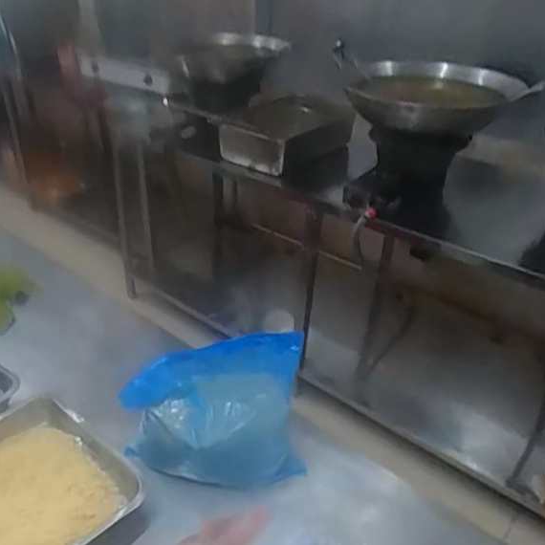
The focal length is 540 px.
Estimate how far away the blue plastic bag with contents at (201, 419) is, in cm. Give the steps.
Endpoints: (119, 400), (291, 400)
True span: about 24.7 cm
Span in pixels = 291 - 119 = 172 px
Distance = focal length * true span / span in pixels = 540 * 24.7 / 172 = 77.5 cm
